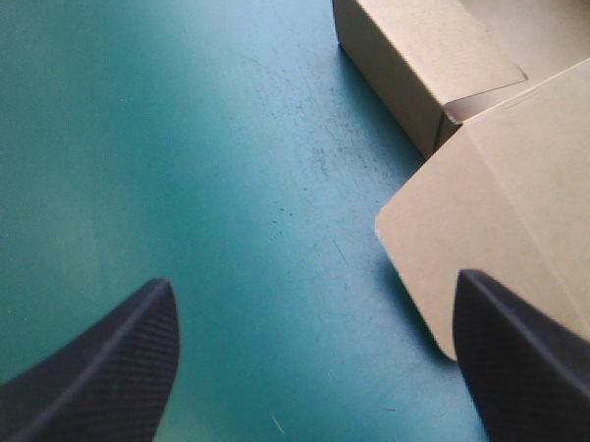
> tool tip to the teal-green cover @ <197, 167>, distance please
38.3 cm
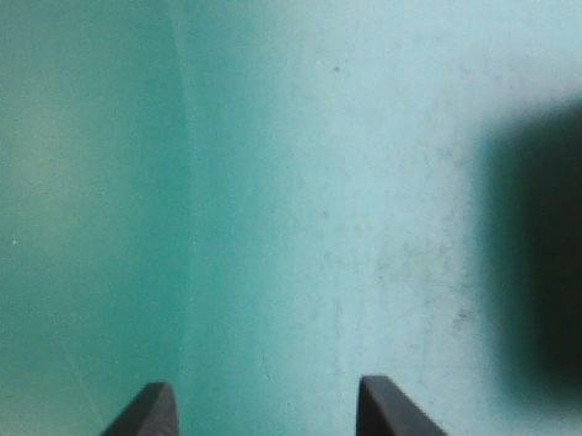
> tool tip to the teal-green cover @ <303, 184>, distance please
20.1 cm
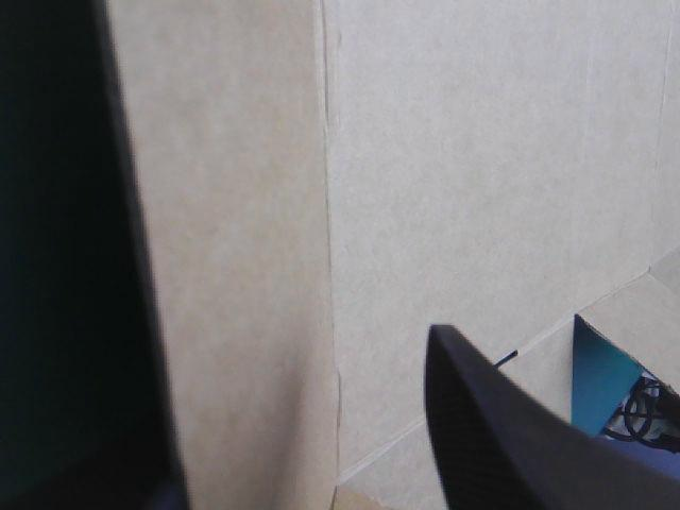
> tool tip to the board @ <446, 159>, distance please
11.1 cm
